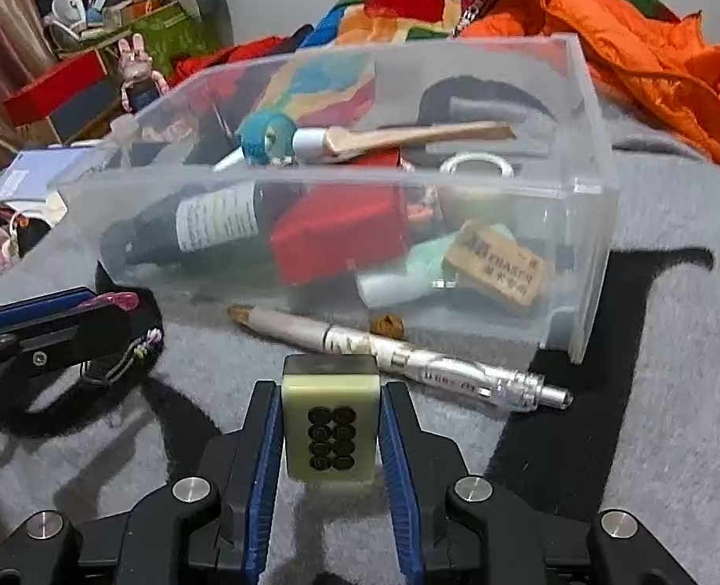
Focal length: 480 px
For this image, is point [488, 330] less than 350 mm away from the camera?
Yes
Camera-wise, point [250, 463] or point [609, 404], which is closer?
point [250, 463]
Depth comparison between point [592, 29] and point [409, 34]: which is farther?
point [409, 34]
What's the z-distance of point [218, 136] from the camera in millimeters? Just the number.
337
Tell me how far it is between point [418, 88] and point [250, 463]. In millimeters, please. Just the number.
250
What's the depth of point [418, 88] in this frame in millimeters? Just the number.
274
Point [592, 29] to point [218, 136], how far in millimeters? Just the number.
390
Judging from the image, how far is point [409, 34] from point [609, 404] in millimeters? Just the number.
750
